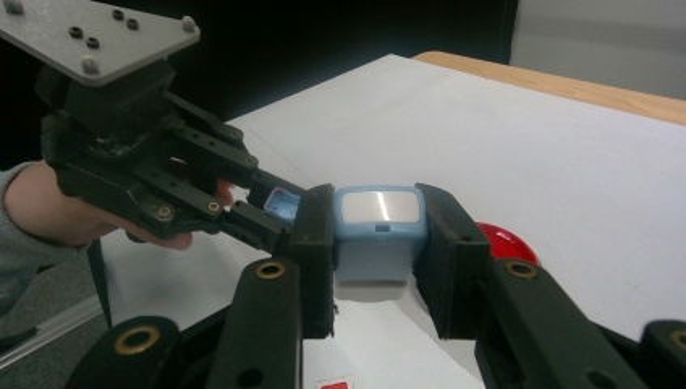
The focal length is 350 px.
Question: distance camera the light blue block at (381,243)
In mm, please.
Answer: 85

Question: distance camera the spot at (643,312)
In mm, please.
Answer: 202

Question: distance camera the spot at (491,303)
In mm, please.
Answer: 68

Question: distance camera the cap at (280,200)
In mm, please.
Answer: 184

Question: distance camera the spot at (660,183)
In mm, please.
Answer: 277

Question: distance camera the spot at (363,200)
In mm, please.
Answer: 89

